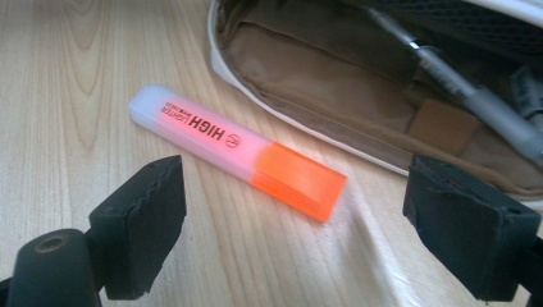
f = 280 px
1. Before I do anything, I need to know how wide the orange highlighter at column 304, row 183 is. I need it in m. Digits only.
0.023
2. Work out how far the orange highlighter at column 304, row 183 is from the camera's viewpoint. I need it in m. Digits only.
0.127
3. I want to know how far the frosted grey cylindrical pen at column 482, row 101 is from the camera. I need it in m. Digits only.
0.137
